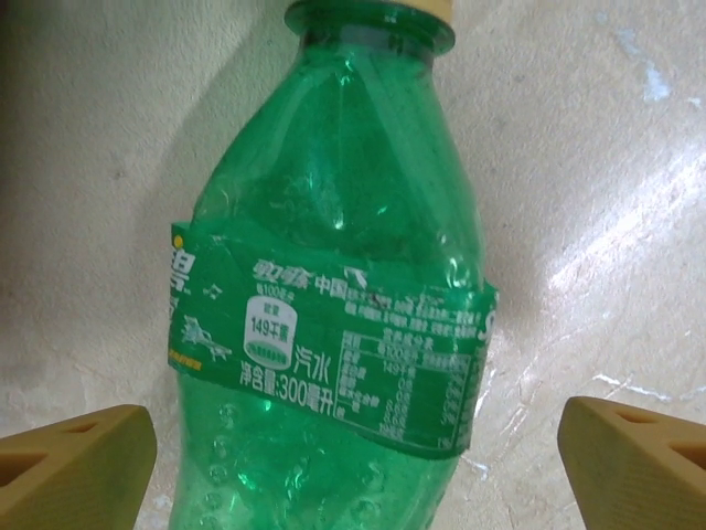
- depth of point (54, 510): 7 cm.
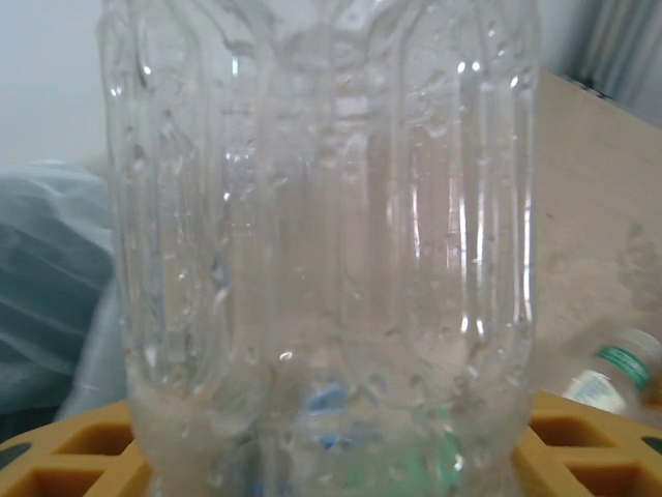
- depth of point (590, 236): 45 cm.
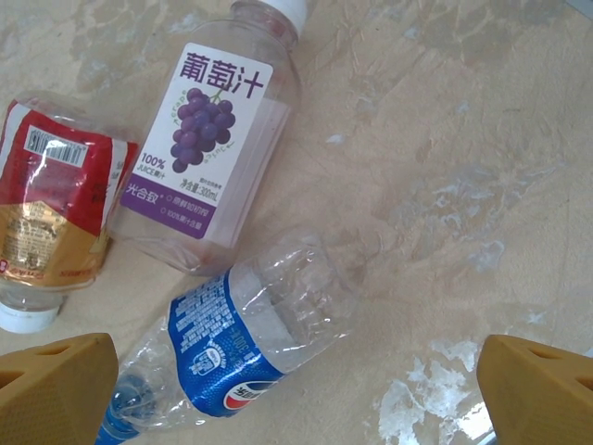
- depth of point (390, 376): 19 cm.
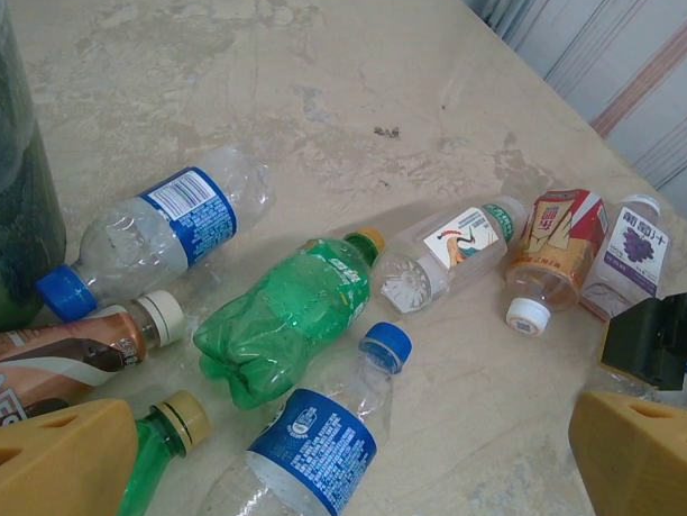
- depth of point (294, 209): 36 cm.
